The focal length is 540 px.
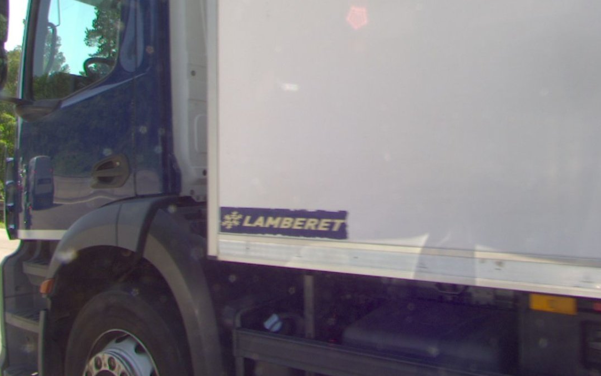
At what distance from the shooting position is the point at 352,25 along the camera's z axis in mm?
1681

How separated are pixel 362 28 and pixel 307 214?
0.62 m

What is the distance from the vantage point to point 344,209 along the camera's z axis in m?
1.73

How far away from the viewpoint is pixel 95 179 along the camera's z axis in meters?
2.84

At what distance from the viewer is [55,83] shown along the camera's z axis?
3.09 meters

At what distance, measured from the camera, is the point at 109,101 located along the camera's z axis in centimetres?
275

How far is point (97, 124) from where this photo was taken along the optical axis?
2742mm

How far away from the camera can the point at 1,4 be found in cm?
277

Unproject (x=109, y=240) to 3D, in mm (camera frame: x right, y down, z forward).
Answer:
(-860, 229, 2546)

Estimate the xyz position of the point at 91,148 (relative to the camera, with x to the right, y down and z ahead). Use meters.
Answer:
(-1.05, -0.19, 2.82)

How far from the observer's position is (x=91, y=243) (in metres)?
2.64

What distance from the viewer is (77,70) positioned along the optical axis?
3.05m

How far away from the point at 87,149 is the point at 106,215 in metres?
0.35

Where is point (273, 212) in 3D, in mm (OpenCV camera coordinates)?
(-94, 87, 1981)
